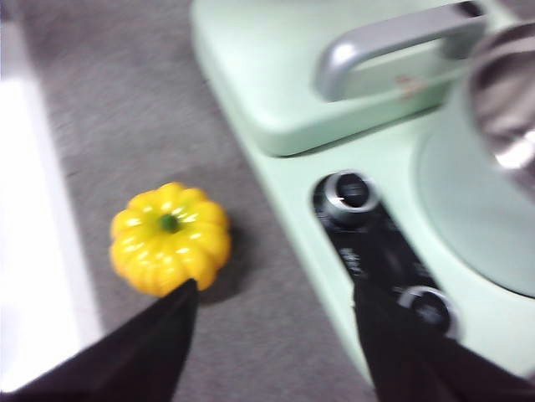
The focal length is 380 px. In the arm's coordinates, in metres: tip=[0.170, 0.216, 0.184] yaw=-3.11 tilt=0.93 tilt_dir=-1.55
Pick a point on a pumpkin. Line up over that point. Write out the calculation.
Pumpkin: pixel (170, 234)
Spot straight below the gripper: (267, 368)
Error right in the picture ~ -0.068 m
Error up in the picture ~ 0.072 m
Picture right, in the arm's axes = (cos(yaw), sin(yaw)) = (cos(-3.11), sin(-3.11)) = (-1.000, -0.032)
Picture up, in the arm's axes = (-sin(yaw), cos(yaw)) = (0.032, -1.000)
Move = error right * picture right + error up * picture up = -0.068 * (-1.000, -0.032) + 0.072 * (0.032, -1.000) = (0.070, -0.070) m
New position = tip + move = (0.170, 0.216) + (0.070, -0.070) = (0.240, 0.146) m
Length of the move = sqrt(0.070**2 + (-0.070)**2) = 0.099 m
Lined up already (within 0.02 m)? 0.099 >= 0.02, so no
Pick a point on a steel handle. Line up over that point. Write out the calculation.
Steel handle: pixel (460, 23)
Spot straight below the gripper: (267, 368)
Error right in the picture ~ 0.123 m
Error up in the picture ~ 0.197 m
Picture right, in the arm's axes = (cos(yaw), sin(yaw)) = (cos(-3.11), sin(-3.11)) = (-1.000, -0.032)
Picture up, in the arm's axes = (-sin(yaw), cos(yaw)) = (0.032, -1.000)
Move = error right * picture right + error up * picture up = 0.123 * (-1.000, -0.032) + 0.197 * (0.032, -1.000) = (-0.117, -0.201) m
New position = tip + move = (0.170, 0.216) + (-0.117, -0.201) = (0.053, 0.015) m
Length of the move = sqrt((-0.117)**2 + (-0.201)**2) = 0.233 m
Lined up already (within 0.02 m)? 0.233 >= 0.02, so no
